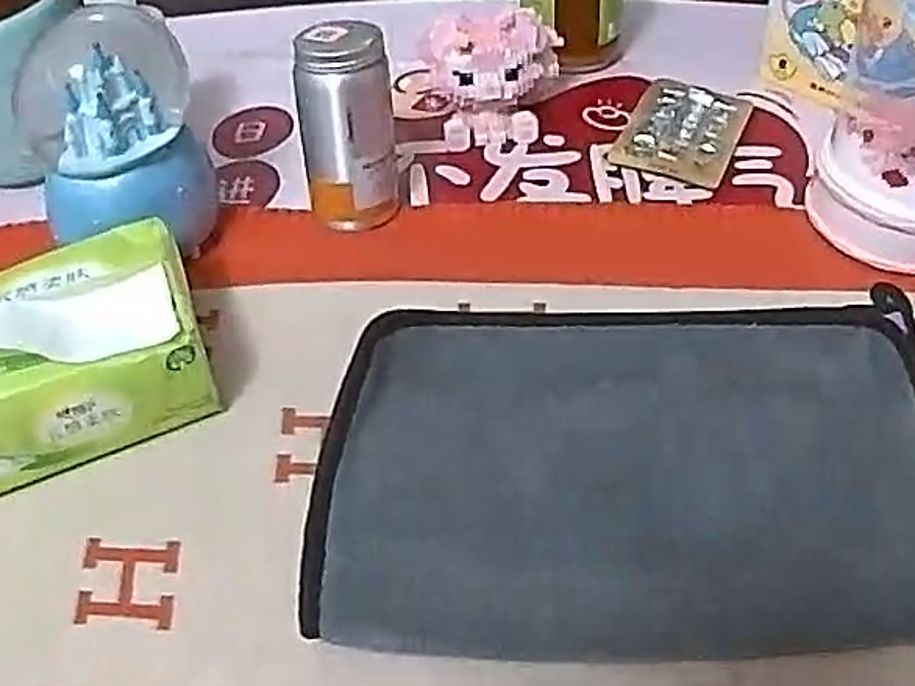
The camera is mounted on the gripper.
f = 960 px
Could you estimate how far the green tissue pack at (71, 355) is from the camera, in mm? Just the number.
397
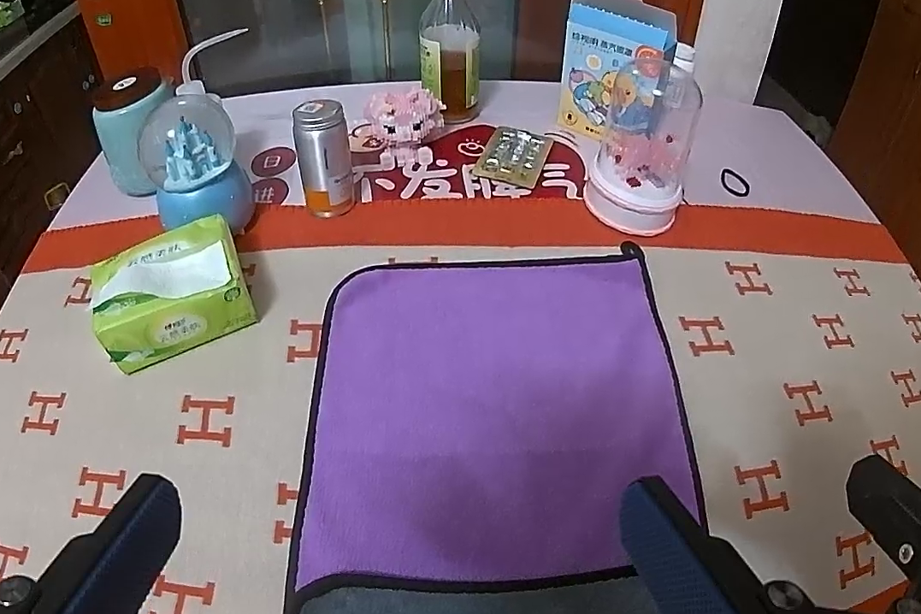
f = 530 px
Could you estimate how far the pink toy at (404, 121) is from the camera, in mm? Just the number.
540
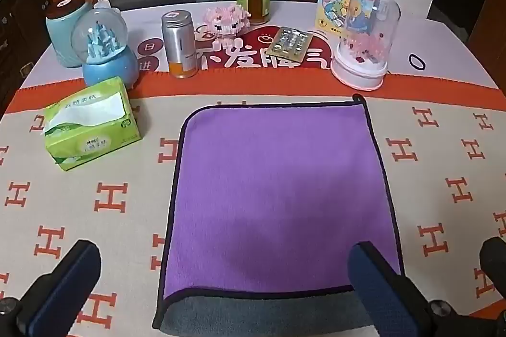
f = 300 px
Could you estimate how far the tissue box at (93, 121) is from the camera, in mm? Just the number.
375
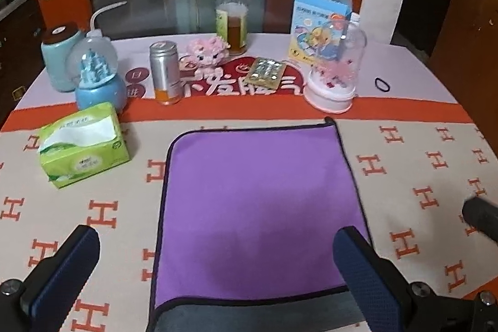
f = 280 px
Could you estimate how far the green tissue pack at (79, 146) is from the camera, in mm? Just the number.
370
